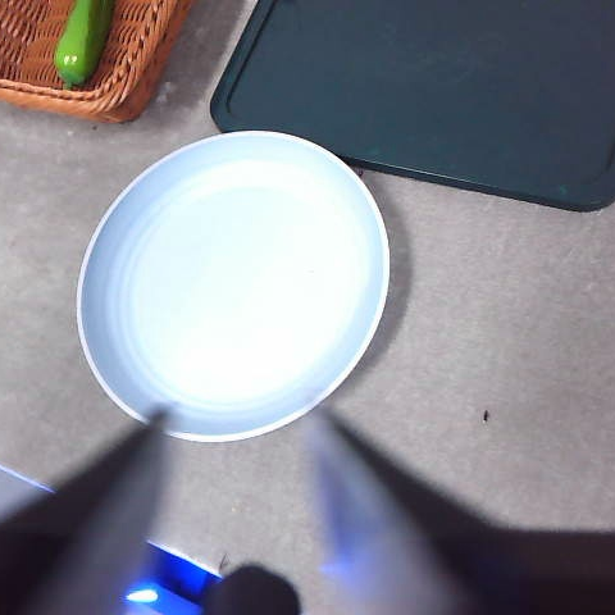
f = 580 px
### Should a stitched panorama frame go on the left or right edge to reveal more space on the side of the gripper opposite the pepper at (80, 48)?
right

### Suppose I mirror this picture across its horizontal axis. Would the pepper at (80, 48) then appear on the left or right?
left

